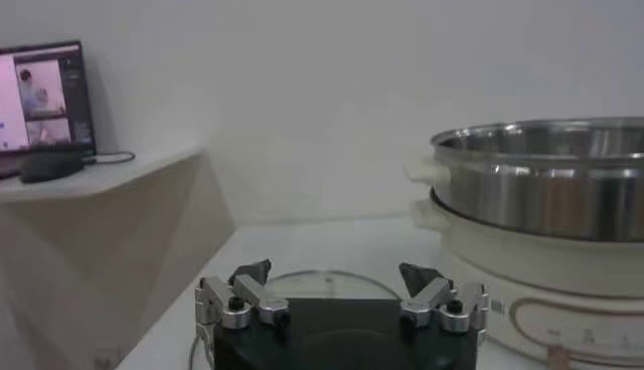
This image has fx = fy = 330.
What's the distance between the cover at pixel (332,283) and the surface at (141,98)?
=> Around 63 cm.
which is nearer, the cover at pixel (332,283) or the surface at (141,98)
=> The cover at pixel (332,283).
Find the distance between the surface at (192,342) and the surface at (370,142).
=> Around 51 cm.
